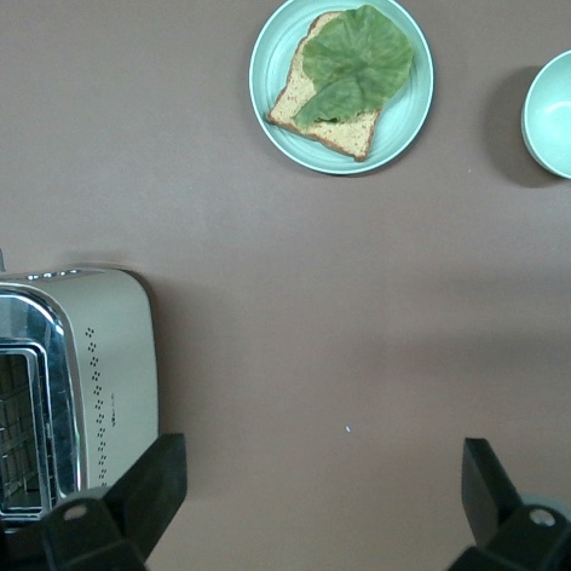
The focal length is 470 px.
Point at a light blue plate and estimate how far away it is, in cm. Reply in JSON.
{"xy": [403, 116], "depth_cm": 52.3}
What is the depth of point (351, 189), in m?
0.540
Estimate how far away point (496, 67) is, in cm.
52.7
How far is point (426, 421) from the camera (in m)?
0.571
